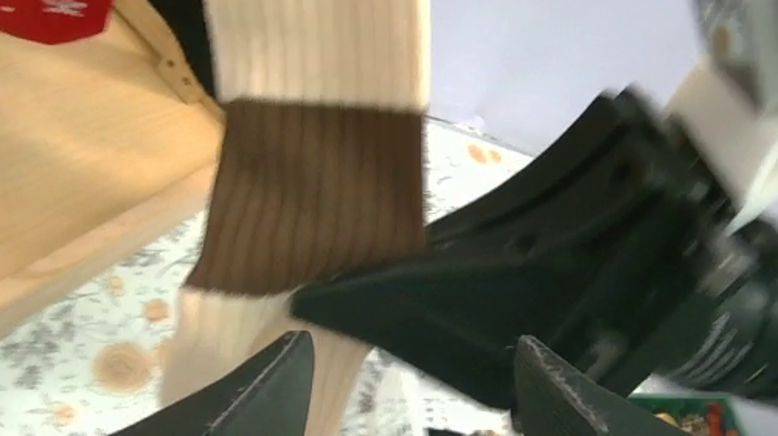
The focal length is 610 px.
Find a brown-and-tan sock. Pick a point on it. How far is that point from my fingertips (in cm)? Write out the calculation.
Where the fingertips would meet: pixel (409, 347), depth ≈ 14.9 cm
Brown-and-tan sock: pixel (319, 11), depth ≈ 16.8 cm
Forward = object depth - fingertip depth = 16.8 - 14.9 = 1.9 cm
Right of the fingertips ≈ -2.5 cm
Down from the fingertips ≈ -9.1 cm
Straight-line distance = sqrt(forward^2 + right^2 + down^2) = sqrt(1.9^2 + (-2.5)^2 + (-9.1)^2) = 9.6 cm
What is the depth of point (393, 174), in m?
0.184
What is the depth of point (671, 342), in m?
0.168
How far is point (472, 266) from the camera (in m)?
0.180
